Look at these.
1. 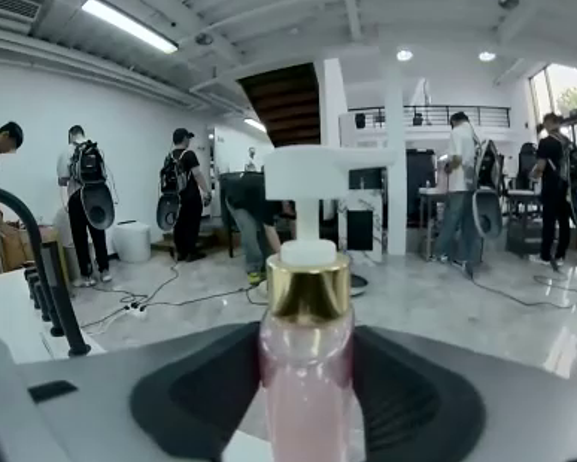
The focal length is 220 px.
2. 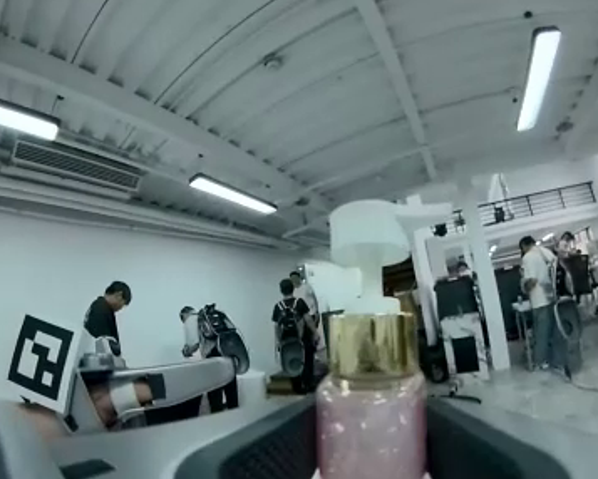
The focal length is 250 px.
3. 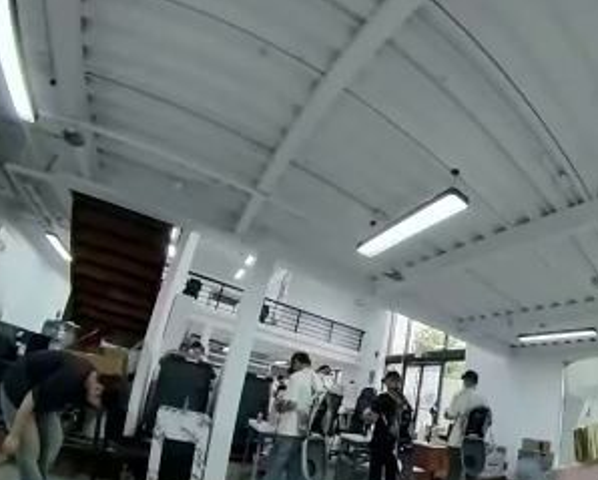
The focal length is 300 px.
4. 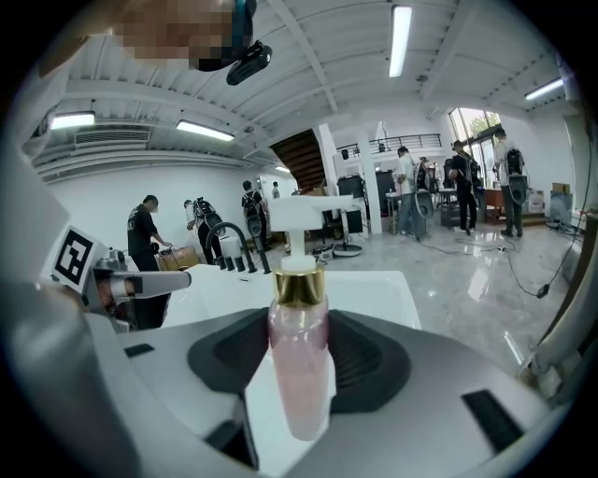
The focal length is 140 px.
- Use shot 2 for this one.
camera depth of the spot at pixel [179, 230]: 11.6 feet
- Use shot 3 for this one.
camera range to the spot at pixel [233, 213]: 11.6 feet
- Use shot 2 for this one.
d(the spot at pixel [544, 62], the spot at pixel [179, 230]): 13.8 feet
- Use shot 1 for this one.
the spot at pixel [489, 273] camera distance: 5.5 feet
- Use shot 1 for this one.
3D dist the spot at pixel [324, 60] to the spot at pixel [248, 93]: 4.8 feet
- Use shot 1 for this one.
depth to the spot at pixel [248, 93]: 11.4 feet
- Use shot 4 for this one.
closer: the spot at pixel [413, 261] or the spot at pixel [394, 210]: the spot at pixel [413, 261]
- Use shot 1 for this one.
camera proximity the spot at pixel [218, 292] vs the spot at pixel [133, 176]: the spot at pixel [218, 292]
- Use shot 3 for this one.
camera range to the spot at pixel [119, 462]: 7.2 feet
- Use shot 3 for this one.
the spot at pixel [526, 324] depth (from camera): 11.2 feet
